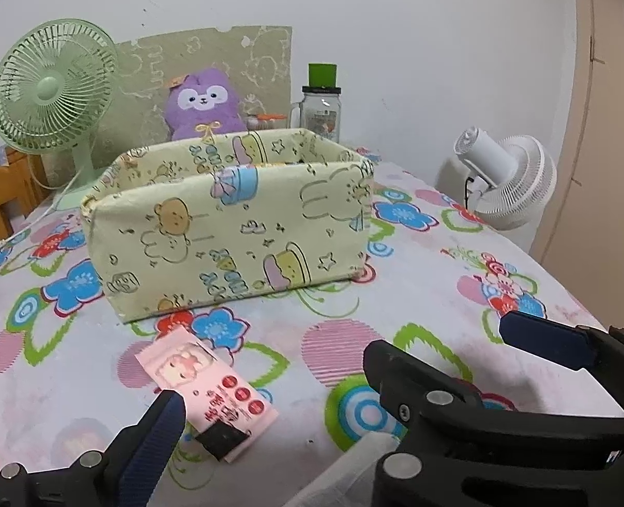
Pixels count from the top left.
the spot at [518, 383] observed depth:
17.2 centimeters
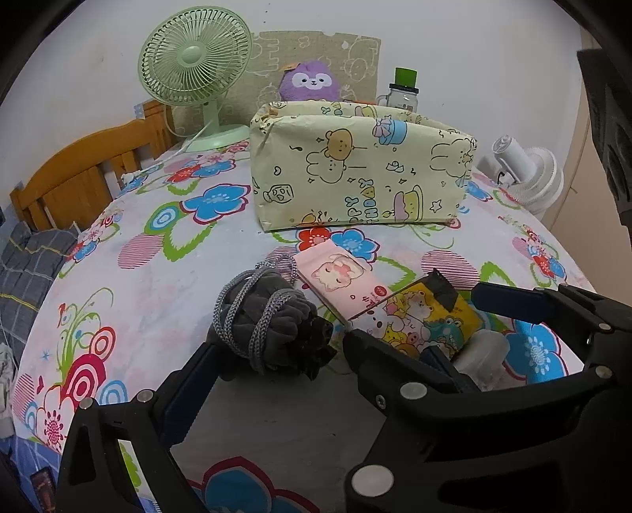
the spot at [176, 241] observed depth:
20.1 centimeters
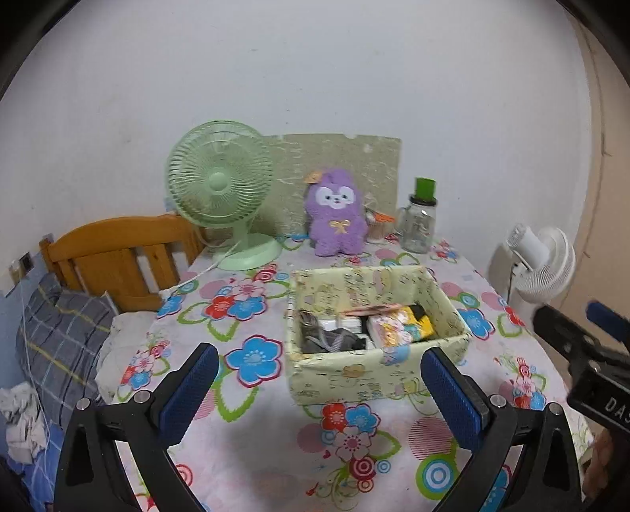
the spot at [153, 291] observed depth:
75.2 centimeters
